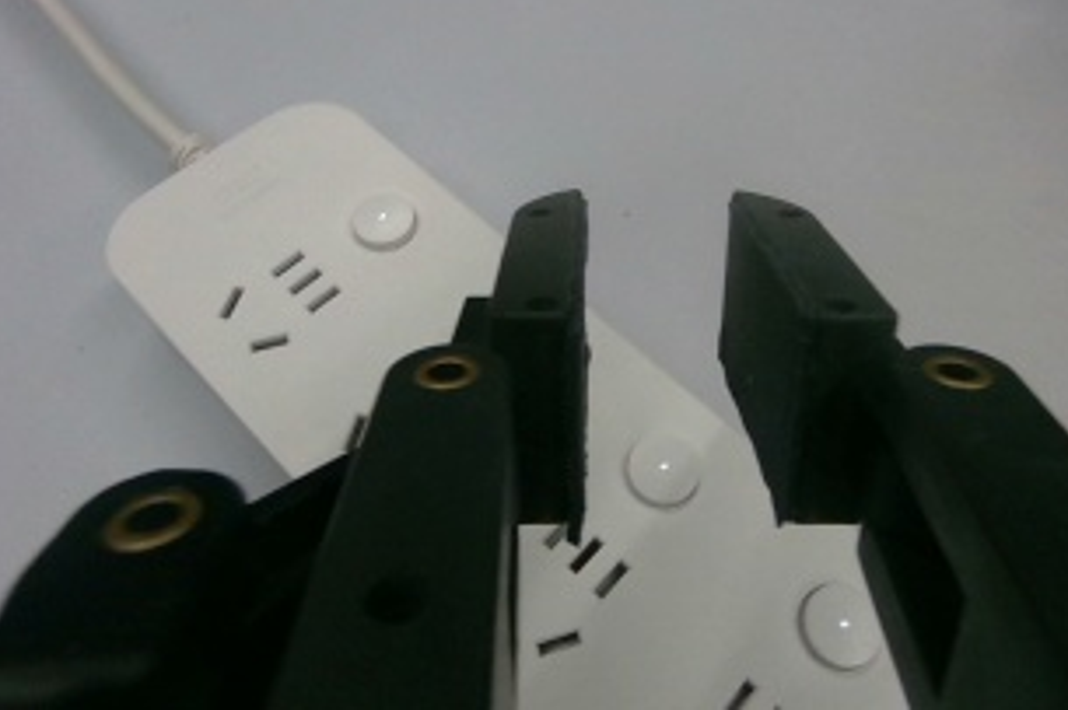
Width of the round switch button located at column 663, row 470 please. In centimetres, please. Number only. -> 1.4
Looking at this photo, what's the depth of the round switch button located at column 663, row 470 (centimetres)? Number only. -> 14.9
